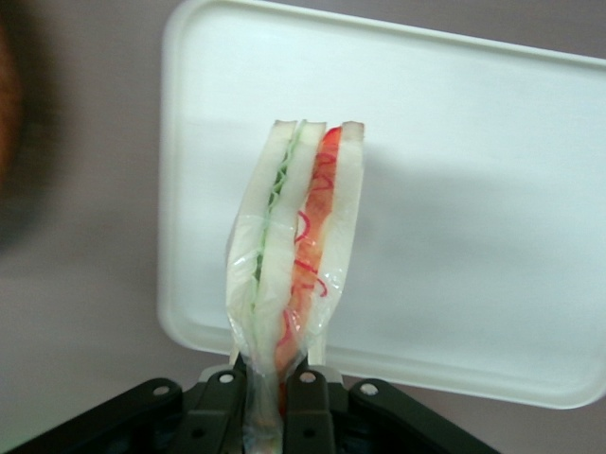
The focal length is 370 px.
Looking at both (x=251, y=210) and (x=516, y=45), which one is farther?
(x=516, y=45)

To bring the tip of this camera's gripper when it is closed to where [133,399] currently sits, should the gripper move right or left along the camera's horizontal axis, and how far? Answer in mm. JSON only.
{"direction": "left", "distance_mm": 37}

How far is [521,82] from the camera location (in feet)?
0.772

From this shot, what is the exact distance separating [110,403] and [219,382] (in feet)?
0.101

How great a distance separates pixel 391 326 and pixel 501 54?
21.2cm

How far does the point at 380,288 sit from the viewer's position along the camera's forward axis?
0.294m

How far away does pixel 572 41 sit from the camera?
0.226m

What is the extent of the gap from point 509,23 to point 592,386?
299 mm

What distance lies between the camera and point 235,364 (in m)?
0.129

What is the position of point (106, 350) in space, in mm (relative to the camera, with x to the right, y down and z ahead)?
(-184, 109, 337)

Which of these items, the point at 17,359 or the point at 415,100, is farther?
the point at 17,359

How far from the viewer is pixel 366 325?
30.7 cm

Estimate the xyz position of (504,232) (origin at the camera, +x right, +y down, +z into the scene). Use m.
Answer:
(0.147, 0.000, 0.271)

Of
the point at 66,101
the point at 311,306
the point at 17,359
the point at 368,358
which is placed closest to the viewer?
the point at 311,306

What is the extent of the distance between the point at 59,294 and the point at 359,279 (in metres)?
0.259

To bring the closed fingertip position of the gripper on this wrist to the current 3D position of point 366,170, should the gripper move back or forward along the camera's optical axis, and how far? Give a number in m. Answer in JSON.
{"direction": "forward", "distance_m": 0.099}

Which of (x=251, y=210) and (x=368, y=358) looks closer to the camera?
(x=251, y=210)

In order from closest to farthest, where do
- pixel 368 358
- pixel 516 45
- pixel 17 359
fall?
pixel 516 45 < pixel 368 358 < pixel 17 359

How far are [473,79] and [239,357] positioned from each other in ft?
0.730

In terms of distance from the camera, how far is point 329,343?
12.44 inches

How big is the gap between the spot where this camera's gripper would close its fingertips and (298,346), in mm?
45

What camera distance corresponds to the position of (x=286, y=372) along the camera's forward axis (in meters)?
0.121

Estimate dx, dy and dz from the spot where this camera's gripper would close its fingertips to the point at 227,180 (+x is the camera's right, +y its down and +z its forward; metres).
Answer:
(-0.045, -0.091, 0.108)

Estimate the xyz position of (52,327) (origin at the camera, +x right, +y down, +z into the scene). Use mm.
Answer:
(-230, 87, 331)

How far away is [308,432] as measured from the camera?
8.6cm

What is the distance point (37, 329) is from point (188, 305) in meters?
0.149

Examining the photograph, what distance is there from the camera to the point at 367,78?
0.790 ft
